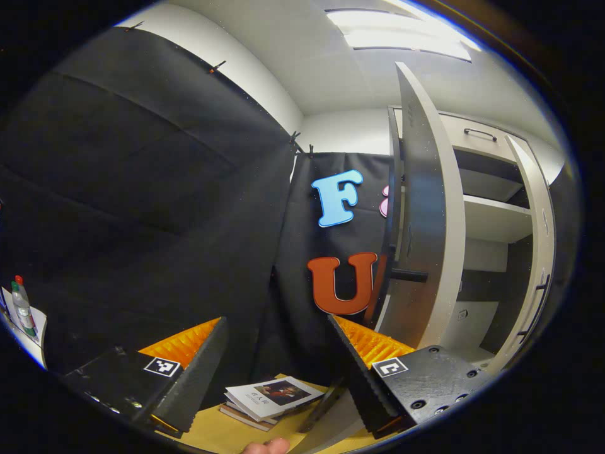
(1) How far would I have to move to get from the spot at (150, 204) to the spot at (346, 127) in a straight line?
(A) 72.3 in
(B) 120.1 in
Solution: A
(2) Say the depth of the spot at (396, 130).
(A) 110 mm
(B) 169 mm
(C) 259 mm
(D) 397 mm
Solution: D
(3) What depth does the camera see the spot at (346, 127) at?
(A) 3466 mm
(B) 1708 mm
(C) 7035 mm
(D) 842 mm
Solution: B
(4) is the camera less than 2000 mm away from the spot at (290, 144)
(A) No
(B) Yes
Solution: B
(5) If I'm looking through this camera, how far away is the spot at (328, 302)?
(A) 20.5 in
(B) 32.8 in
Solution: B
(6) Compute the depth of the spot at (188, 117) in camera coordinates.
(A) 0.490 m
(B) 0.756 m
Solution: A
